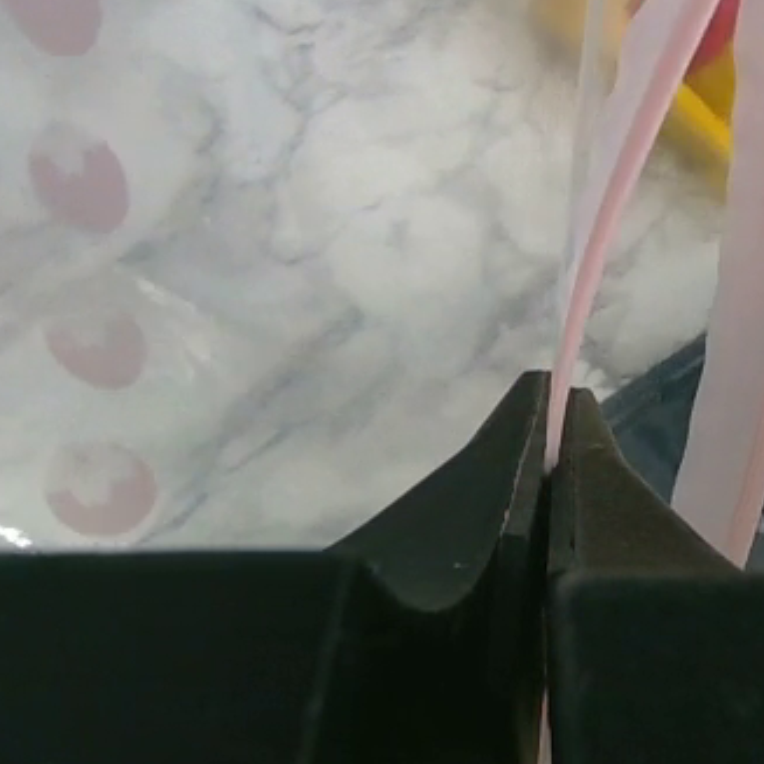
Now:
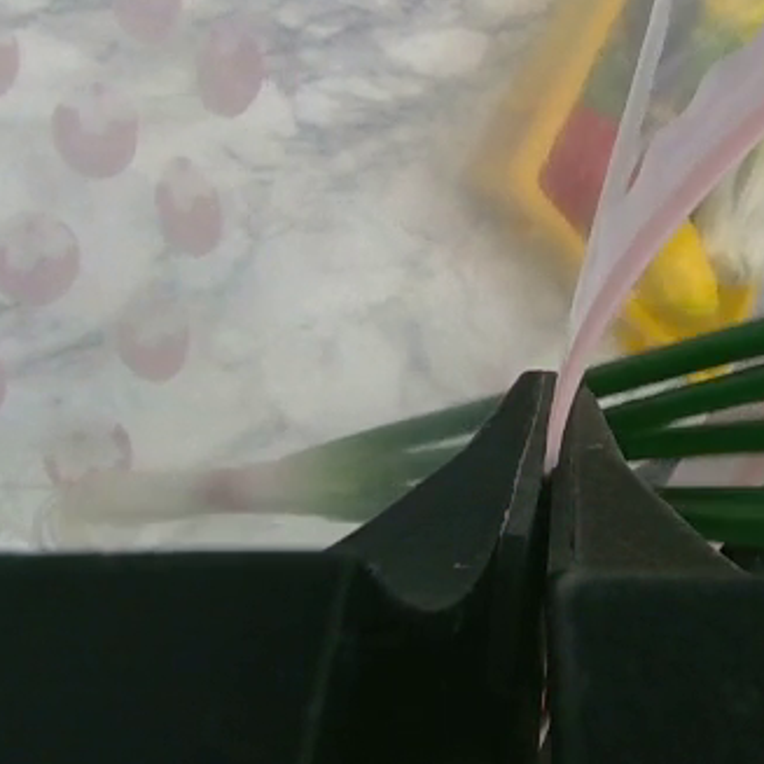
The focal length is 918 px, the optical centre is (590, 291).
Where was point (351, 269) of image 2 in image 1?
[415, 137]
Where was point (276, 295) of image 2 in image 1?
[335, 176]
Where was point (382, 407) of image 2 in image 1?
[463, 285]
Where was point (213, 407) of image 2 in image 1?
[282, 308]
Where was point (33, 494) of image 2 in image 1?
[103, 425]
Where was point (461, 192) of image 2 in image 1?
[529, 32]
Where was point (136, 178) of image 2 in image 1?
[157, 60]
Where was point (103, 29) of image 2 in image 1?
out of view
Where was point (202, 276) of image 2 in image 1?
[249, 166]
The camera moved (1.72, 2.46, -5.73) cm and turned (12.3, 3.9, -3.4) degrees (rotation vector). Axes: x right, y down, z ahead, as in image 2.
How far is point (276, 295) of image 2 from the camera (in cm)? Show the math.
Match in image 1: (335, 176)
Lens distortion: small
Corrected for the turn = (335, 176) rotated by (-12.3, -3.9, 3.4) degrees = (269, 356)
Disparity in y = 356 - 295 = 61 px
Pixels from centre = 356 - 291 = 65 px
Depth = (focal length * move down - pixels from centre * move ahead) / disparity = (918 * 2.46 - 65 * (-5.73)) / 61 = (2258.28 - (-372.45)) / 61 = 2630.73 / 61 = 43.1 cm
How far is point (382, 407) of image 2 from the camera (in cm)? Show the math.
Match in image 1: (463, 285)
Lens distortion: small
Corrected for the turn = (463, 285) rotated by (-12.3, -3.9, 3.4) degrees = (390, 476)
Disparity in y = 476 - 407 = 69 px
Pixels from centre = 476 - 291 = 185 px
Depth = (focal length * move down - pixels from centre * move ahead) / disparity = (918 * 2.46 - 185 * (-5.73)) / 69 = (2258.28 - (-1060.05)) / 69 = 3318.33 / 69 = 48.1 cm
